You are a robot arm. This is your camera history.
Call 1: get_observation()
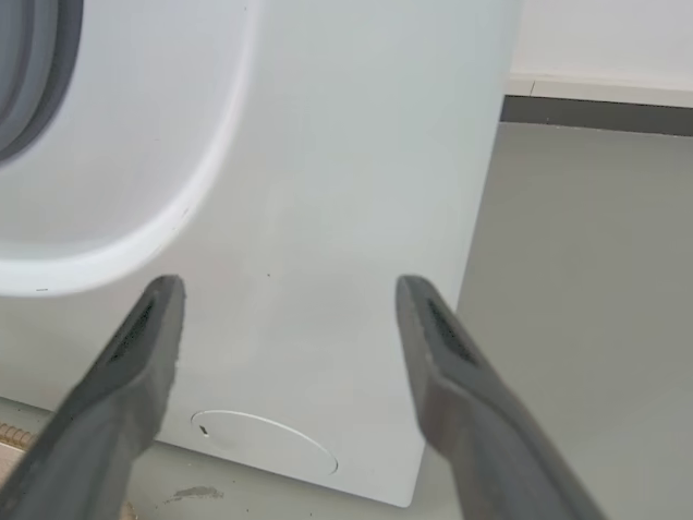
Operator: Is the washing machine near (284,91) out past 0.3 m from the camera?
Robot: No.
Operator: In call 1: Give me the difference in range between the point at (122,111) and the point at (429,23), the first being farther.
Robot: 0.070 m.
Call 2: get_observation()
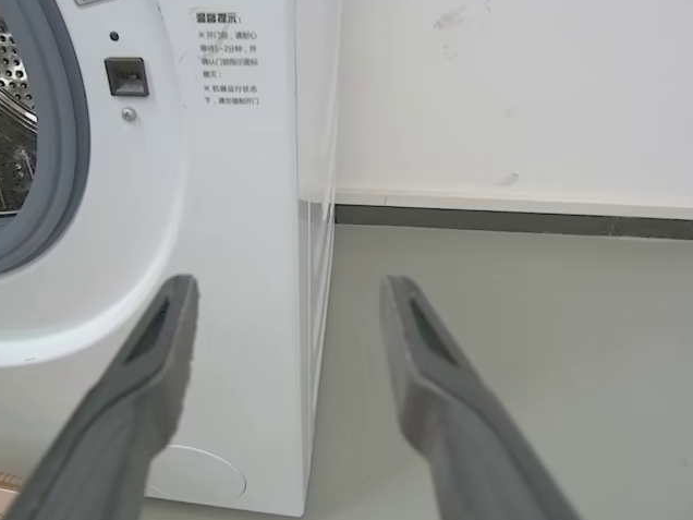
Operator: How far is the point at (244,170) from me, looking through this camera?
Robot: 0.308 m.
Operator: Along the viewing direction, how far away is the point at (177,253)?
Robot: 0.347 m.
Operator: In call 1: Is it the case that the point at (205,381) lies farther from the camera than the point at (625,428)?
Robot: No.
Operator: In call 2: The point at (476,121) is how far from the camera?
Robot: 0.914 m.
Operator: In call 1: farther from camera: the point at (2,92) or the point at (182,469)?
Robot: The point at (182,469).
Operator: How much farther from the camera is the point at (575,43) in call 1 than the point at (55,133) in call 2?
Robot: 0.422 m.
